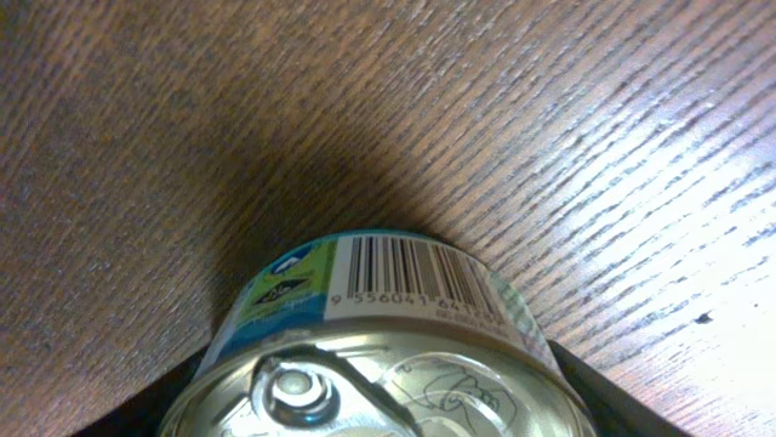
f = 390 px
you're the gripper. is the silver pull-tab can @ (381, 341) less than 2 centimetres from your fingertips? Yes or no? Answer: no
